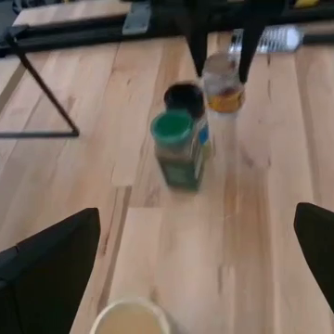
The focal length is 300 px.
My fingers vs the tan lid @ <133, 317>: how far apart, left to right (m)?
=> left by 0.036
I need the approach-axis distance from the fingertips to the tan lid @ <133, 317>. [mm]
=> 66
